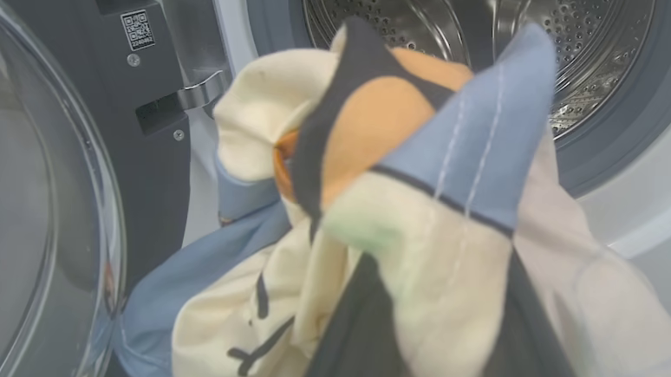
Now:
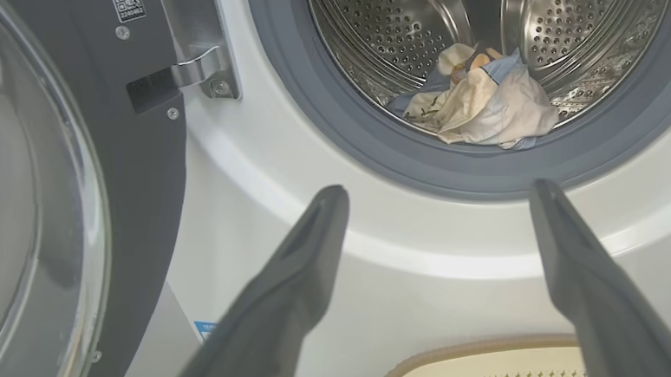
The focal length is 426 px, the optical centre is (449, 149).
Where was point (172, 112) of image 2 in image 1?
[177, 134]
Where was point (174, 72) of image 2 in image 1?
[180, 96]
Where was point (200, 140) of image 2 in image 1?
[201, 159]
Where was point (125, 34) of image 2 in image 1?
[135, 61]
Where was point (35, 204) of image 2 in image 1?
[51, 223]
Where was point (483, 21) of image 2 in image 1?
[475, 40]
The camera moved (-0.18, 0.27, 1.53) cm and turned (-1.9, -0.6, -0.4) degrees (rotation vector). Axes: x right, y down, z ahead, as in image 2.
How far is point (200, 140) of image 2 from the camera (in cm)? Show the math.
In image 1: (201, 159)
Lens distortion: small
Corrected for the turn = (201, 159) rotated by (1.9, 0.6, 0.4) degrees = (207, 143)
Parallax in x = 207 − 200 = 7 px, too small to triangulate
Depth by eye ≈ 33.0 cm
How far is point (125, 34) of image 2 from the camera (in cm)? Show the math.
In image 1: (135, 61)
Lens distortion: too large to triangulate
Depth by eye ≈ 23.0 cm
